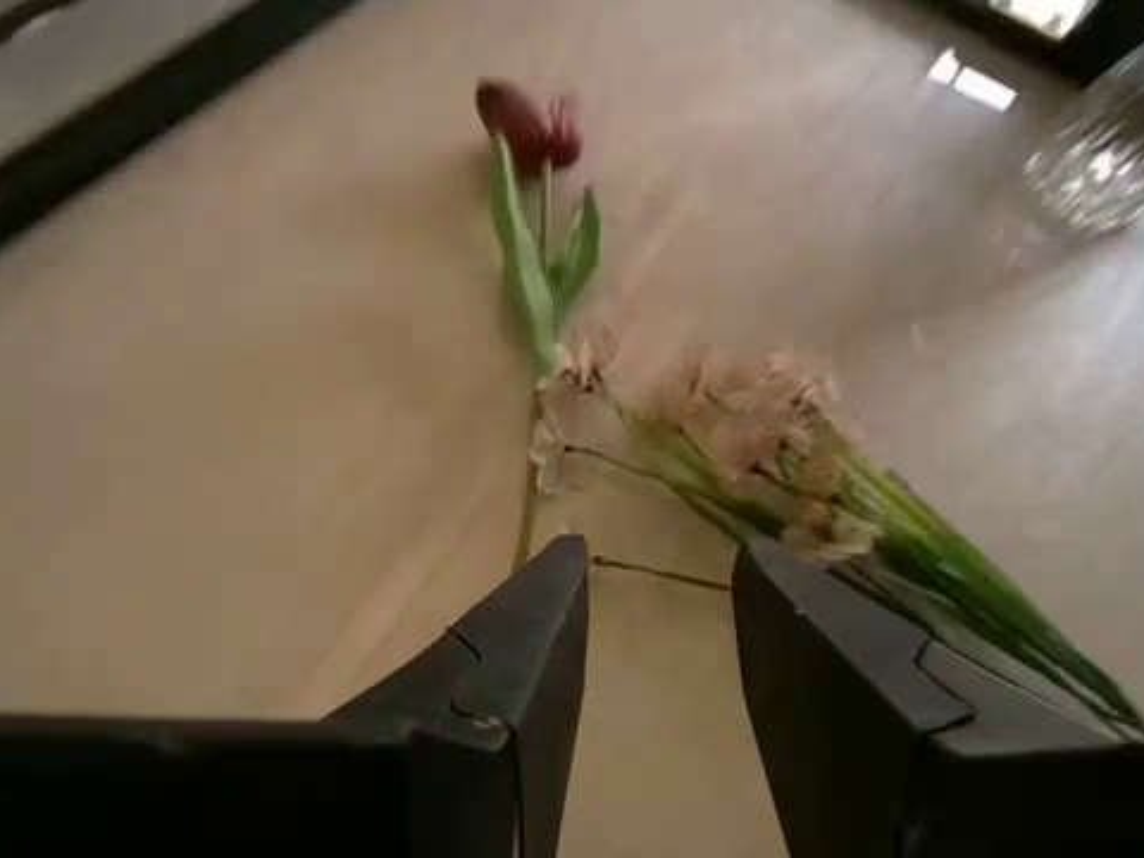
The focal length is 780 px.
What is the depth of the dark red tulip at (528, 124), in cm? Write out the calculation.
Real size ≈ 4.0 cm
Endpoints: (489, 133), (576, 114)
Size in the image = √((576 - 489)² + (133 - 114)²) = 89 px
Distance from the camera = focal length × real size / size in the image = 780 × 4.0 / 89 = 35.1 cm
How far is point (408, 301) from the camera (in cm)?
31.1
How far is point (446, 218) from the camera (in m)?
0.33
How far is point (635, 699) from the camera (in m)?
0.26
